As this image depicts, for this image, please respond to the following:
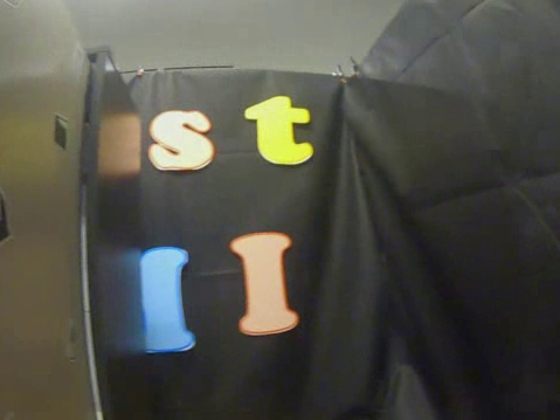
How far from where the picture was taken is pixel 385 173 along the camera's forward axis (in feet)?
3.02

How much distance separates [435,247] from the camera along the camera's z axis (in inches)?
28.51

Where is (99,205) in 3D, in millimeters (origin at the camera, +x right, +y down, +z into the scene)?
(-222, -15, 429)

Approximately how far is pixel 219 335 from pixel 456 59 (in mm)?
908

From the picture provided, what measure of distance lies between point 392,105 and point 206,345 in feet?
2.74

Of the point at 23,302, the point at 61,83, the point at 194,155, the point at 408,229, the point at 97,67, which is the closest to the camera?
the point at 23,302

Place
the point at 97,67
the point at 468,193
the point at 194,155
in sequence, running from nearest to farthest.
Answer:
the point at 97,67 → the point at 468,193 → the point at 194,155

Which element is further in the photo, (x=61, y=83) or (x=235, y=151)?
(x=235, y=151)

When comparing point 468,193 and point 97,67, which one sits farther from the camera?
point 468,193

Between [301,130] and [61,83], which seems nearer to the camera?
[61,83]

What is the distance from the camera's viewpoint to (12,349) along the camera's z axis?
7.70 inches

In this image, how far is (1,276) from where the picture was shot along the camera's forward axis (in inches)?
8.08

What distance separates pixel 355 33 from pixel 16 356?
5.114ft

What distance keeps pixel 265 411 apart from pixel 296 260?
0.47 metres

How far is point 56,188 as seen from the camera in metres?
0.33

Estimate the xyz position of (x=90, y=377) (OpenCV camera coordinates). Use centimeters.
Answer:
(-21.7, 21.1, 34.5)

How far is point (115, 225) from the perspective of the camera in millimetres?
506

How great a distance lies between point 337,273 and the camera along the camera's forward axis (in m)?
0.98

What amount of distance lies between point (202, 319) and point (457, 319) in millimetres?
605

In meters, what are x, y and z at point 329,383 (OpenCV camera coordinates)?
(0.144, 0.503, 0.874)

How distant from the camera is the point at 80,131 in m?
0.42

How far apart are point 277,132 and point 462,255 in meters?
0.67

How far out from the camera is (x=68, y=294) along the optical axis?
0.33m
